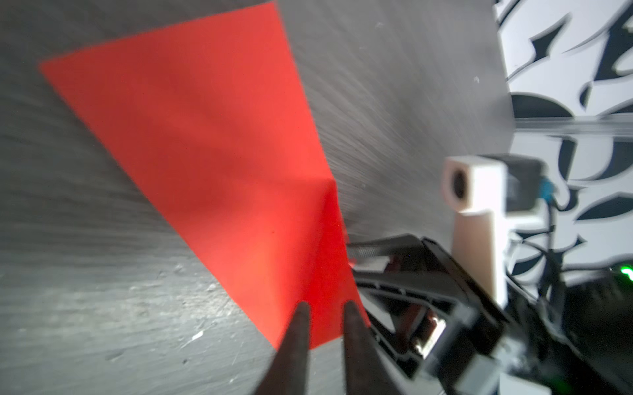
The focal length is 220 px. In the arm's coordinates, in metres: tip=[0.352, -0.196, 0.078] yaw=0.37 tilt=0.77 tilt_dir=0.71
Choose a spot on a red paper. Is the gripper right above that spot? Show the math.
Red paper: at (188, 96)
Going straight down, the gripper lands at: (252, 257)
Gap right in the picture: about -0.025 m
Gap up in the picture: about 0.087 m
Picture right, in the arm's axes = (cos(yaw), sin(yaw)) = (cos(0.37), sin(0.37)) = (0.932, 0.362)
Picture up, in the arm's axes = (-sin(yaw), cos(yaw)) = (-0.362, 0.932)
Move = gap right * picture right + gap up * picture up = -0.025 * (0.932, 0.362) + 0.087 * (-0.362, 0.932) = (-0.055, 0.072) m
Target = tip + move = (0.352, -0.196) + (-0.055, 0.072) = (0.297, -0.124) m
Distance to move = sqrt((-0.055)^2 + 0.072^2) = 0.091 m
Lined up (within 0.02 m)? 0.091 >= 0.02, so no
